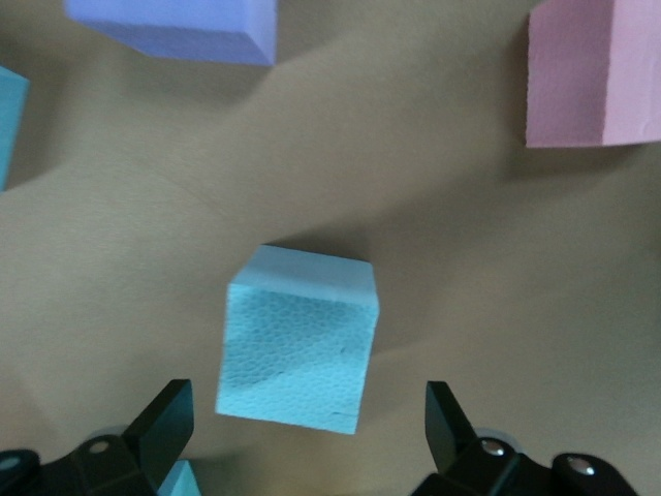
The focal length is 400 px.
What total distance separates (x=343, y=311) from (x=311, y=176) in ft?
0.255

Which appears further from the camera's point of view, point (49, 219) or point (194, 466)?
point (194, 466)

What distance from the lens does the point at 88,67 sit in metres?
0.189

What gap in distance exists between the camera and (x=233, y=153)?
198 millimetres

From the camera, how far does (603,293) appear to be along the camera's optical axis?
0.700 ft

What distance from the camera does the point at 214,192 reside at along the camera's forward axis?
0.667ft

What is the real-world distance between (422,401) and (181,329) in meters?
0.145

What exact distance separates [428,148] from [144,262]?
0.160 m

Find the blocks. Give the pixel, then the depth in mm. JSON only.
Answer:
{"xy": [298, 346], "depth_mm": 158}

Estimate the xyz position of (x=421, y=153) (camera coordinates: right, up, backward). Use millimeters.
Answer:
(43, 49, -196)

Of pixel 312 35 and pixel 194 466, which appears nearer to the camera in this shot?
pixel 312 35

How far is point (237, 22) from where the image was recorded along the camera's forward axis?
0.130 metres

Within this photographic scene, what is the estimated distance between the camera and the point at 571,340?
0.724 ft

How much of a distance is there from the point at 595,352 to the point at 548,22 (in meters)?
0.172

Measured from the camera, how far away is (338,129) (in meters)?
0.194

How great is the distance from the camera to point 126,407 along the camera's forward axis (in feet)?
0.785

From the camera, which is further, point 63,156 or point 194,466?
point 194,466

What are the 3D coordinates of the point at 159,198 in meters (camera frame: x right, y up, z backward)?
(-0.089, 0.027, -0.205)
